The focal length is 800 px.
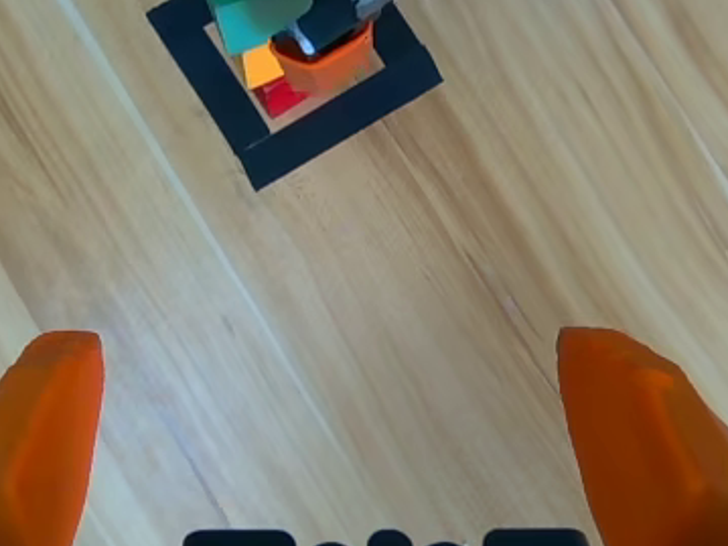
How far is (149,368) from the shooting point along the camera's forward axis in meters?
0.357

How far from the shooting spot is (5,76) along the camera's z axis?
370 millimetres

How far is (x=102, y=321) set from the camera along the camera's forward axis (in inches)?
14.12

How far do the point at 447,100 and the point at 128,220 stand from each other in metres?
0.159

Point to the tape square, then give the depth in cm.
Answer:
[321,137], 37.5 cm

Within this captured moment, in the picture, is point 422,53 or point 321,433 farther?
point 422,53

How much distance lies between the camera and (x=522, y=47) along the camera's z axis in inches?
15.18

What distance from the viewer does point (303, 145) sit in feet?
1.227

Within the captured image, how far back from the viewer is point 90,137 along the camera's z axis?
36.9 centimetres

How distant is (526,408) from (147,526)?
18.0 cm

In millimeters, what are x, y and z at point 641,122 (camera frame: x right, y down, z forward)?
(129, -69, 384)

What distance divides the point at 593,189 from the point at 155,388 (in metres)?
0.222

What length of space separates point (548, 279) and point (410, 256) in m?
0.064

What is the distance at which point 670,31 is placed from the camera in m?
0.390

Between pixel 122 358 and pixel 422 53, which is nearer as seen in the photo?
pixel 122 358

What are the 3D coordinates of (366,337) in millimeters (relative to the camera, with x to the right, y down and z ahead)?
(0, 30, 365)

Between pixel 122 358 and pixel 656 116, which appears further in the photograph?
pixel 656 116

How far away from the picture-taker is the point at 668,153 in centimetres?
38.3
